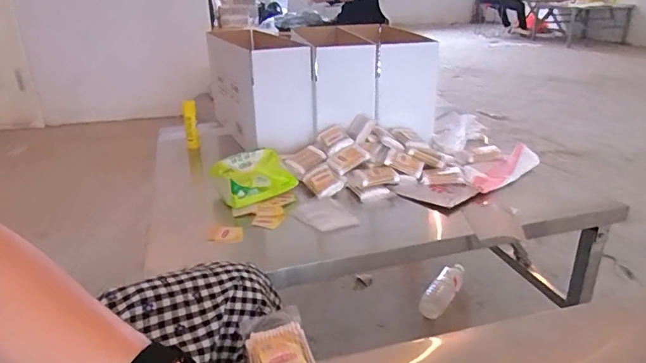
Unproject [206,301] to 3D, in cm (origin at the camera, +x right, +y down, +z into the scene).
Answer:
(-12.9, 13.4, 52.1)

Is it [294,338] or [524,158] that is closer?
[294,338]

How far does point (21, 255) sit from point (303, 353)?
265 millimetres

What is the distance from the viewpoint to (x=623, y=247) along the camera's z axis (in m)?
1.679

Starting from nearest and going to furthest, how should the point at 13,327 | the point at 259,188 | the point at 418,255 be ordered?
1. the point at 13,327
2. the point at 418,255
3. the point at 259,188

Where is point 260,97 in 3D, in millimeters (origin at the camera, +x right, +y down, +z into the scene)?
(-141, -192, 1068)

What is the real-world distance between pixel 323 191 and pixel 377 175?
110 mm

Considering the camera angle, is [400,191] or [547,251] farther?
[547,251]

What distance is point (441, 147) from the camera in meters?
1.043

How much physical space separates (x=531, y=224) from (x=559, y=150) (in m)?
1.953

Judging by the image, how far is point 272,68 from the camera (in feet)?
3.370

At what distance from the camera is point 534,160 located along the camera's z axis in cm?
94.6

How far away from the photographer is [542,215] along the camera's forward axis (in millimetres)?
765

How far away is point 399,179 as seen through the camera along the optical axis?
2.887ft

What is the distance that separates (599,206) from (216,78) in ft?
3.022

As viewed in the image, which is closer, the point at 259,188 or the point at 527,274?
the point at 259,188

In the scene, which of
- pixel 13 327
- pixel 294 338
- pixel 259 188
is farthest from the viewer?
pixel 259 188

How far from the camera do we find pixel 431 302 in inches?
48.53

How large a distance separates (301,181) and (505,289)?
85.7 cm

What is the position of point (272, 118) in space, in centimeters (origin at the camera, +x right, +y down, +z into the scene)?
(-11.7, -14.5, 108.0)

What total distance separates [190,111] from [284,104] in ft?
0.778

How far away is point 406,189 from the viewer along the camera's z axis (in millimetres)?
868

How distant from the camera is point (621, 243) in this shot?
1683 millimetres
